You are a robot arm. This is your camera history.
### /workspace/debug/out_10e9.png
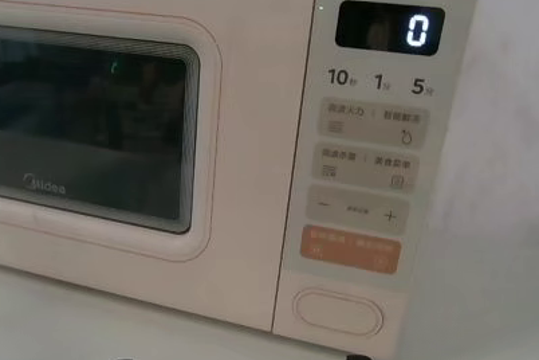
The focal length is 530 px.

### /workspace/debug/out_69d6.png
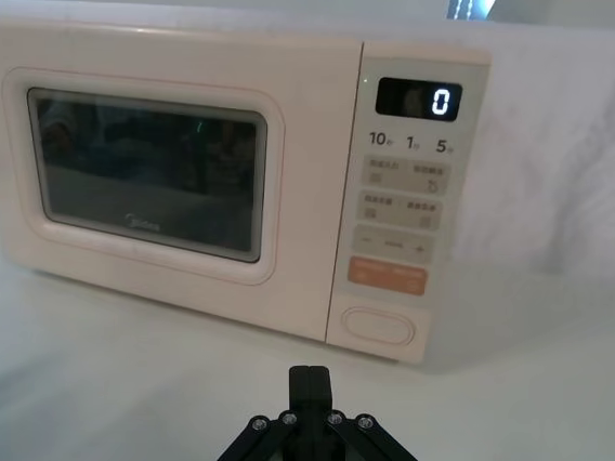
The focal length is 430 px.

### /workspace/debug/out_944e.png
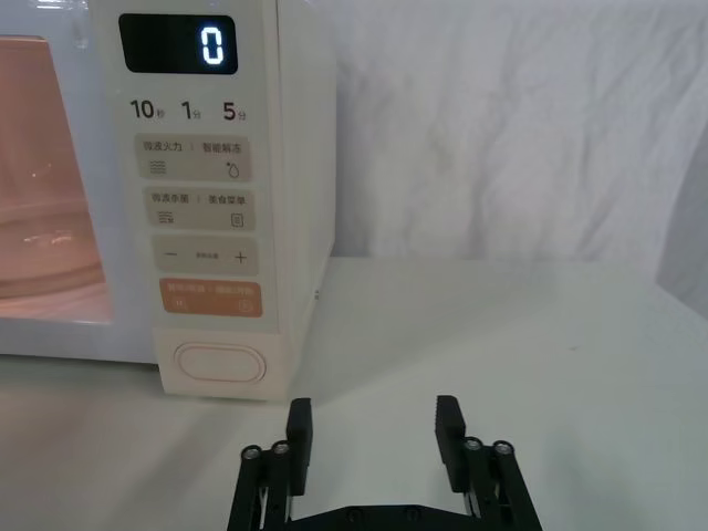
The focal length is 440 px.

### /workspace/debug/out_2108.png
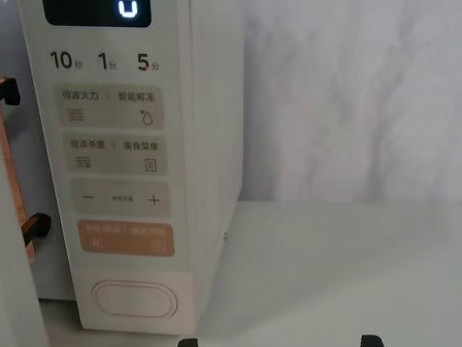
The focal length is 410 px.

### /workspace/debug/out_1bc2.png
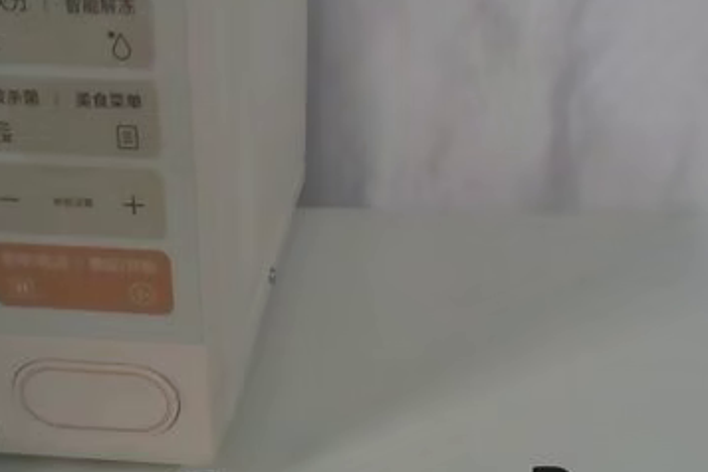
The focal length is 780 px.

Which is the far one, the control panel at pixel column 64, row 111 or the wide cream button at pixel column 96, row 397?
The wide cream button is further.

